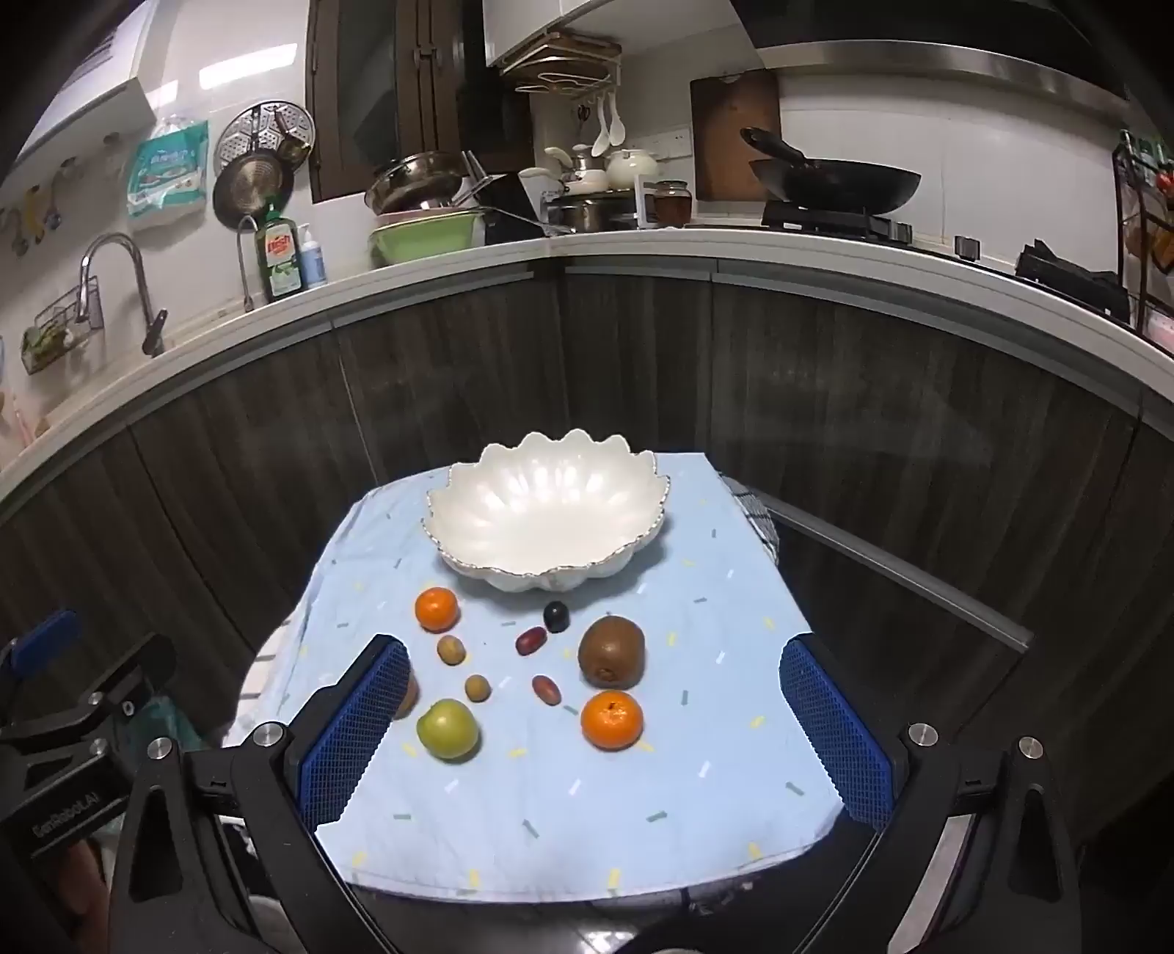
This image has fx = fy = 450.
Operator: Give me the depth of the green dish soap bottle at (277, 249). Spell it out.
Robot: Seventy-five centimetres
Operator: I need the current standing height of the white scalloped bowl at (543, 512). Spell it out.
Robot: Six centimetres
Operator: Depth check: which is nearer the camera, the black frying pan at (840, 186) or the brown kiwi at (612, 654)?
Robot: The brown kiwi
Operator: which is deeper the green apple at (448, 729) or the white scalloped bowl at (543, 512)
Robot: The white scalloped bowl
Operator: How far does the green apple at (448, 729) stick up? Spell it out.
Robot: Four centimetres
